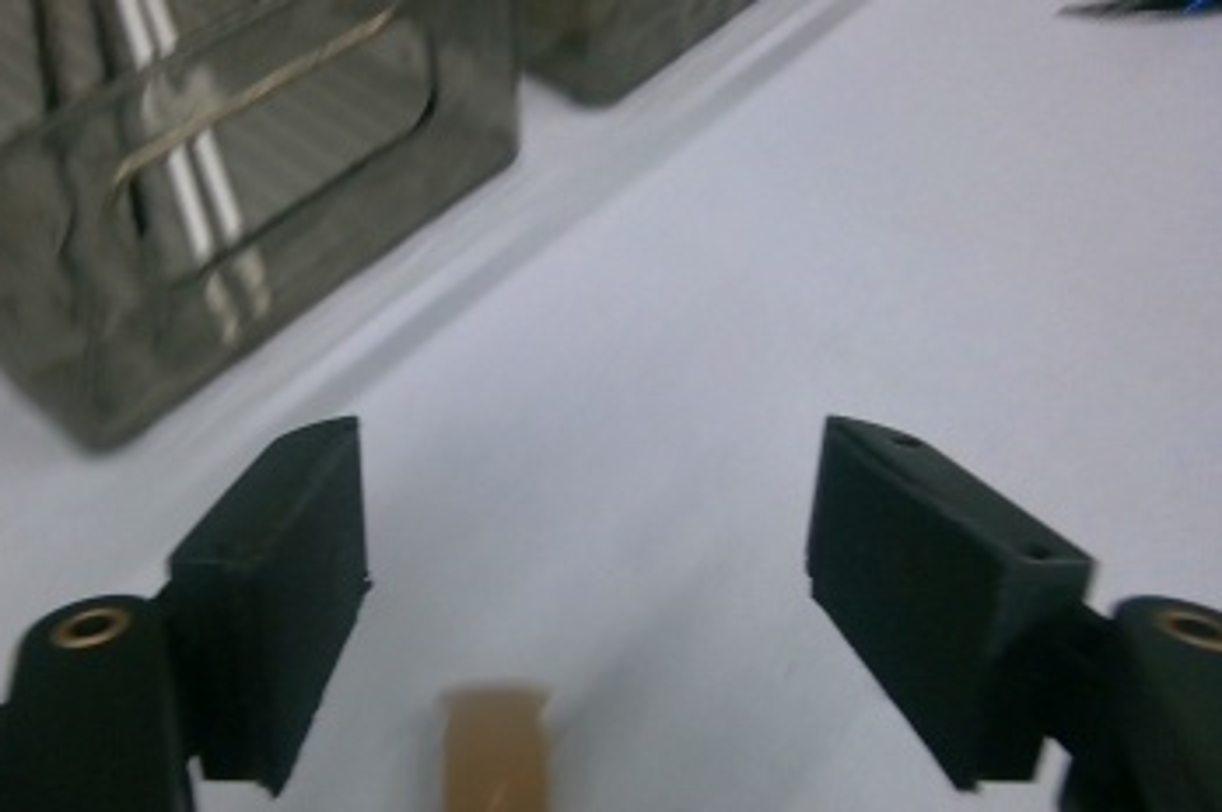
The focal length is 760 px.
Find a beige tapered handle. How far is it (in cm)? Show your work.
Pixel: (491, 736)
Endpoints: (449, 763), (544, 763)
Apparent size = 544 − 449 = 95 px
Physical size ≈ 1.7 cm
Depth = focal length × physical size ÷ apparent size = 760 × 1.7 ÷ 95 = 13.6 cm
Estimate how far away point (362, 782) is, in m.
0.142
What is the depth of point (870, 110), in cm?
24.1
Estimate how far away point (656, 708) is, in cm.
14.7
